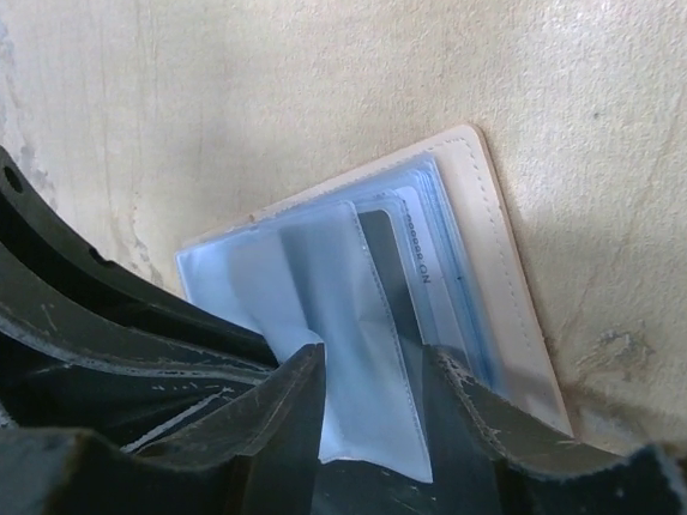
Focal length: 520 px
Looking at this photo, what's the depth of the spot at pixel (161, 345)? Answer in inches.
Somewhere near 6 in.

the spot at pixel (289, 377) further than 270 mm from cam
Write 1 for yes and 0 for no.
0

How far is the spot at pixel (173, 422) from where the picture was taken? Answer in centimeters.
16 cm or so.

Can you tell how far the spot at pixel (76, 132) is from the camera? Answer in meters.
The depth is 0.29 m.

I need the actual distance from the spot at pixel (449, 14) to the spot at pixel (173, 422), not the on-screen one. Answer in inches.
I get 5 in.

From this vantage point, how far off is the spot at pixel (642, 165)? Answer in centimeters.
I'd say 11 cm.

